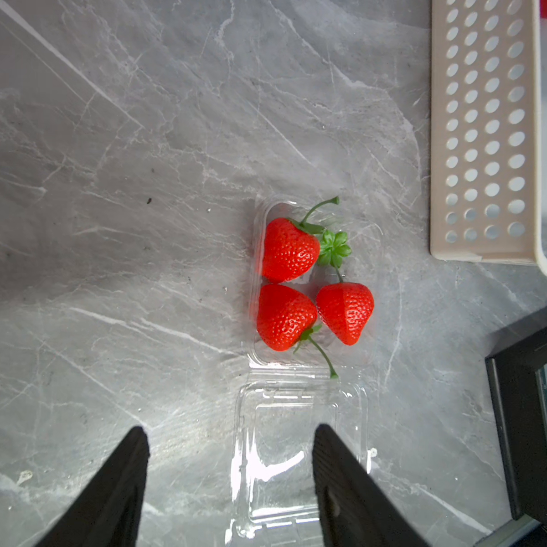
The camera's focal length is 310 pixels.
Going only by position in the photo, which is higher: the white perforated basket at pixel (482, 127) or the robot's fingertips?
the white perforated basket at pixel (482, 127)
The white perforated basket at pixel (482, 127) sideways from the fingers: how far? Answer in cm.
right 19cm
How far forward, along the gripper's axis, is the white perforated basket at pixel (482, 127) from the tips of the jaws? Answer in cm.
about 19cm
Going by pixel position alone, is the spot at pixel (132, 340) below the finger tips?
no
